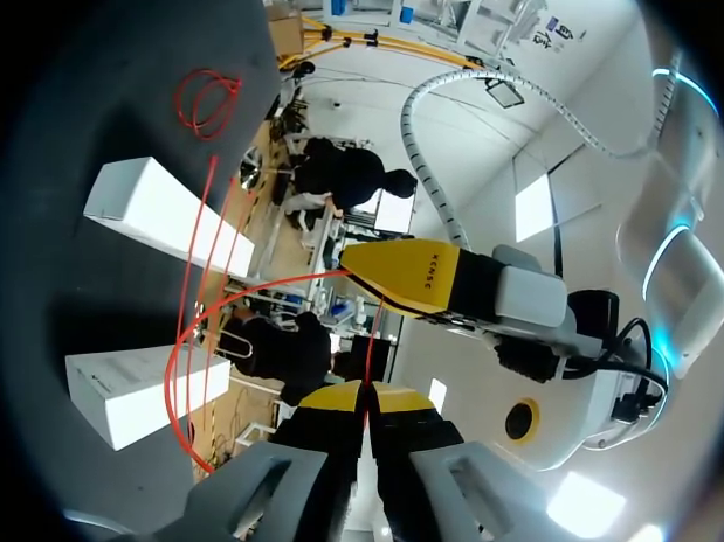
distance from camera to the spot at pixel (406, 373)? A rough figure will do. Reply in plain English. I'd say 4.9 m.
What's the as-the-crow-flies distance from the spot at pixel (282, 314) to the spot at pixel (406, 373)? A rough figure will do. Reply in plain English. About 3.2 m, straight-line.
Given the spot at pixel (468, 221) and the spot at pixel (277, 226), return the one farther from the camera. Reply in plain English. Probably the spot at pixel (468, 221).
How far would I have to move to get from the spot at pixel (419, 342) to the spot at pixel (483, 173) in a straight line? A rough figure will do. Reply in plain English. Close to 3.4 m.
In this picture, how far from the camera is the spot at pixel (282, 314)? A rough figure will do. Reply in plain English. I'd say 3.0 m.
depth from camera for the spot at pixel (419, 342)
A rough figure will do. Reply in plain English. Somewhere near 4.7 m.
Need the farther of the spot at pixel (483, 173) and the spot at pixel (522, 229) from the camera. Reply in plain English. Farther: the spot at pixel (483, 173)
